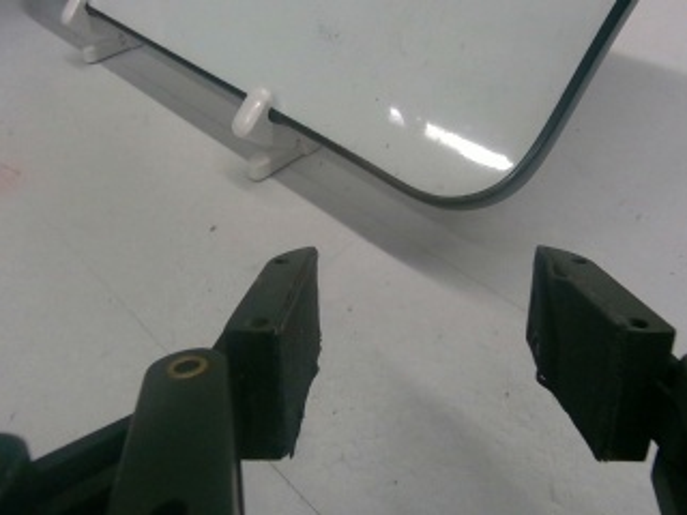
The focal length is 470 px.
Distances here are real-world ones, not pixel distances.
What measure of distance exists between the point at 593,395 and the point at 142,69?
12.02 inches

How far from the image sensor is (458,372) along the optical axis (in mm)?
151

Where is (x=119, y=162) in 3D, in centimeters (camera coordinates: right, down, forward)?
(-10.9, -4.7, 23.7)

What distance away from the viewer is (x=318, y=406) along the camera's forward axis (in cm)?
14.9

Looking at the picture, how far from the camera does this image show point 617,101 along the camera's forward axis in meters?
0.234

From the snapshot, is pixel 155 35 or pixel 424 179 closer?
pixel 424 179

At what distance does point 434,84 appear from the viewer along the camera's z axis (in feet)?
0.529

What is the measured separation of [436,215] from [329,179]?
53 millimetres

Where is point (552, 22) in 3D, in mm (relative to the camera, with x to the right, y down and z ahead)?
(66, -75, 142)

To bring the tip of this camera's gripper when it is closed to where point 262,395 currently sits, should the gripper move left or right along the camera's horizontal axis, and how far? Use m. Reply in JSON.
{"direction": "left", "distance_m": 0.031}

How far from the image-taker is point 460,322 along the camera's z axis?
0.162 meters

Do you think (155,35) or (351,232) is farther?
(155,35)

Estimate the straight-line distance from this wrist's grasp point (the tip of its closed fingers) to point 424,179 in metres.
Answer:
0.060

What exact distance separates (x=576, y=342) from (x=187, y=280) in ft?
0.483

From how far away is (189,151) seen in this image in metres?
0.237

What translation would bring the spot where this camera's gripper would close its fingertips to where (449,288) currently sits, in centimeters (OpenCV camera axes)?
(2.1, 0.5, 6.0)

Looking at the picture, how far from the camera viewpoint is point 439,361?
0.154 meters

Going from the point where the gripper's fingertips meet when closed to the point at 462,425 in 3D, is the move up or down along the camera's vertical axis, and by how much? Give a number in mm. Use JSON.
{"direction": "down", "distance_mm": 45}

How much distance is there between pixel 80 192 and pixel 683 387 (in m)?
0.240

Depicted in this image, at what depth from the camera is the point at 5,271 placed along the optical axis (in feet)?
0.650

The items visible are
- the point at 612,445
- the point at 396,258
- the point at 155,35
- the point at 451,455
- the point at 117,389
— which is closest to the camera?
the point at 612,445

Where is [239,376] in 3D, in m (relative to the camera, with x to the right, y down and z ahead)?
(-0.016, 0.018, 0.074)

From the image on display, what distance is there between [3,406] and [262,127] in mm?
134

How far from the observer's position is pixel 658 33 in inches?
10.85

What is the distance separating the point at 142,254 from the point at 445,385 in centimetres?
13.1

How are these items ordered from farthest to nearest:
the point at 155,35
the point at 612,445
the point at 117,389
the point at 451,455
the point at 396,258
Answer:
the point at 155,35, the point at 396,258, the point at 117,389, the point at 451,455, the point at 612,445

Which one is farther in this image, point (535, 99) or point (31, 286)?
point (31, 286)
